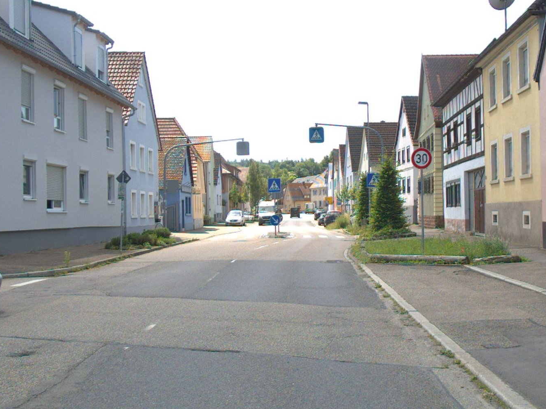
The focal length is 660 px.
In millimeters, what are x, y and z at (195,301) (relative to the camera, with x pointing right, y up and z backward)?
(-1301, -1559, -11158)

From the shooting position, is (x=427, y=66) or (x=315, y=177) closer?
(x=315, y=177)

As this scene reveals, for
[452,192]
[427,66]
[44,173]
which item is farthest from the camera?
[427,66]

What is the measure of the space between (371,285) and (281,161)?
79.1 ft

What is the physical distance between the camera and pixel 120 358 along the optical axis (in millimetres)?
6904

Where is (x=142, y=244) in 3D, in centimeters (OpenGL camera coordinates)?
(-545, -158, -2781)

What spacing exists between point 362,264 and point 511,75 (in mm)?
10400

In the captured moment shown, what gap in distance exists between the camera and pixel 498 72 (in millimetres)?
25599

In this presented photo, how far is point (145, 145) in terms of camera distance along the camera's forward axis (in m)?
38.9

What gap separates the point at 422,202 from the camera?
155ft

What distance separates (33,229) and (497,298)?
1756cm

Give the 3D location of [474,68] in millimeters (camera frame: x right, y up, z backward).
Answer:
(8724, 5650, -28273)

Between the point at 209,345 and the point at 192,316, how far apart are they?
1.97 metres

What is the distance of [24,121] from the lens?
2299 centimetres

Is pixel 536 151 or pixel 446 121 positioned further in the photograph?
pixel 446 121

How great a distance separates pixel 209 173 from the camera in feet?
250

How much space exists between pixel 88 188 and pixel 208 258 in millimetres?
10427

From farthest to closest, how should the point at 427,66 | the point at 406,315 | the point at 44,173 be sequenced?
the point at 427,66 → the point at 44,173 → the point at 406,315

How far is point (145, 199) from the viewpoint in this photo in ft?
127

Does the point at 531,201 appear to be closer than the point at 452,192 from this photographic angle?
Yes

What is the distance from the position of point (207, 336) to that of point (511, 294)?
5.62 meters

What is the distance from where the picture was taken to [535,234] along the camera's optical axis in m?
21.7

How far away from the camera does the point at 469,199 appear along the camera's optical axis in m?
32.2
